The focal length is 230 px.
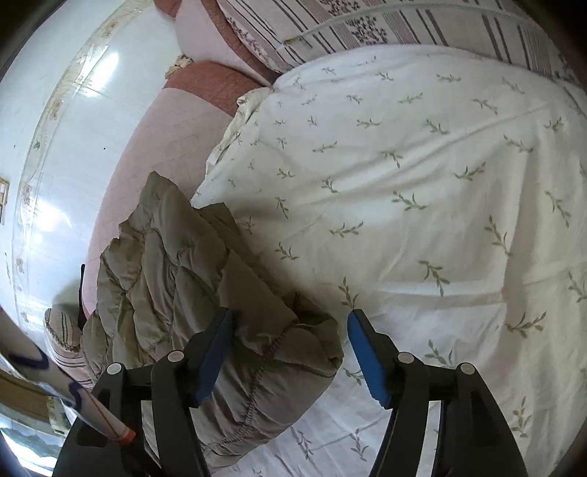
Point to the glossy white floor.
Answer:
[66,109]

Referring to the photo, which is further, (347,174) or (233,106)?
(233,106)

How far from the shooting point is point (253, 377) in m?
0.11

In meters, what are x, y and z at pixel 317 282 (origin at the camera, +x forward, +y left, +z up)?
(0.162, -0.020, -0.021)

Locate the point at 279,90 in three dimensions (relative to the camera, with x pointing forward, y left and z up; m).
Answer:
(0.325, 0.018, 0.289)

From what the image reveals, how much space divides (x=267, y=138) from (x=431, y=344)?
0.964ft

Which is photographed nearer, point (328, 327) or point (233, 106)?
point (328, 327)

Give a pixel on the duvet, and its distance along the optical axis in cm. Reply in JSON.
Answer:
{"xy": [403, 183], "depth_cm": 14.1}

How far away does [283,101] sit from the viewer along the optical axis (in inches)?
11.57

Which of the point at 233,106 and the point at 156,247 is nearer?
the point at 156,247

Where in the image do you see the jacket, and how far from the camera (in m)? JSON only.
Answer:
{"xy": [165, 264], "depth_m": 0.181}

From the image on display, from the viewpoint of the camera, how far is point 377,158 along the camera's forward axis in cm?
16.1

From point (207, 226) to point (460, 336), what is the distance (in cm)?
19.6

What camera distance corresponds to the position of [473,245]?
9.8 cm

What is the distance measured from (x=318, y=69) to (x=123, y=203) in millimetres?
446

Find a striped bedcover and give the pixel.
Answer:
(367, 26)

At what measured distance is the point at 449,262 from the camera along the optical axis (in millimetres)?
107

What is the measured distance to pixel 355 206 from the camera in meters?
0.16

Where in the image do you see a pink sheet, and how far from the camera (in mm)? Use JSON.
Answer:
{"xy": [154, 128], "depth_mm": 351}

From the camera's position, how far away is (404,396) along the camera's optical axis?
5.4 centimetres

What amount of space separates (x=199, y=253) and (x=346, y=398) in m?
0.14

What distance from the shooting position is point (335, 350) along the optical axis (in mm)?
125
